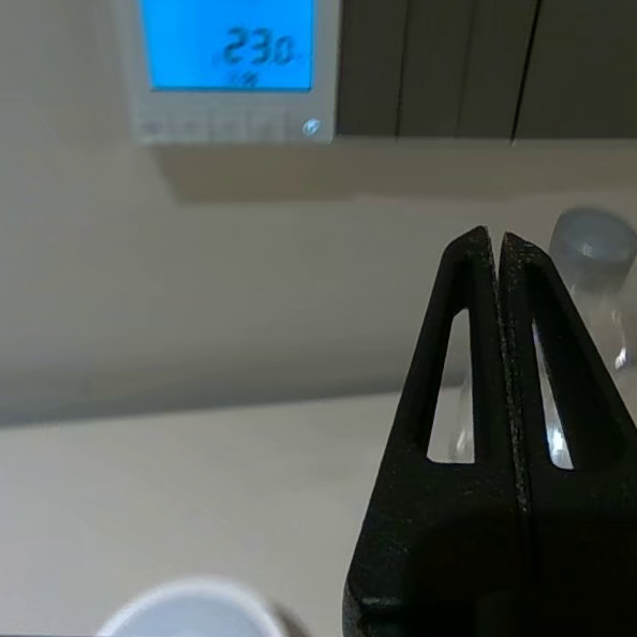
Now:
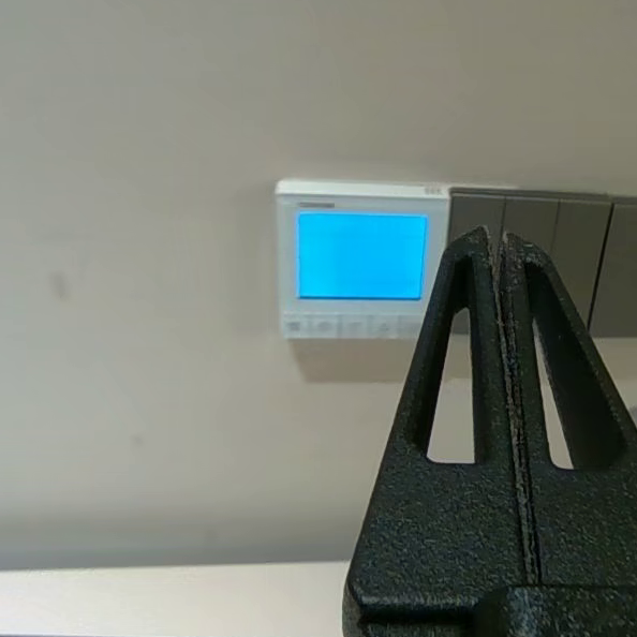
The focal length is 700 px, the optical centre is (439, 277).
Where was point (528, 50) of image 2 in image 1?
out of view
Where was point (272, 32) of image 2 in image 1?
out of view
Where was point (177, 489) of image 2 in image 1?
[36, 336]
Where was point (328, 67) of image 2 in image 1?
out of view
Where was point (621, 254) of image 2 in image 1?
[555, 32]
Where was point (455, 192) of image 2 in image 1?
out of view
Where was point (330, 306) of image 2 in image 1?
[196, 99]
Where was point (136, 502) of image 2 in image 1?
out of view
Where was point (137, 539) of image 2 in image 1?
out of view
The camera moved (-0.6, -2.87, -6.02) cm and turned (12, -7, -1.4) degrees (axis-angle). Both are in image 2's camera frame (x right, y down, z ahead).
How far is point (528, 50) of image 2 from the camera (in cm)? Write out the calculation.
In image 1: out of view, so can't triangulate
Estimated depth ≈ 33.1 cm
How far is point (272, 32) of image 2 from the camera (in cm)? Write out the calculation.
In image 1: out of view, so can't triangulate
Estimated depth ≈ 31.7 cm
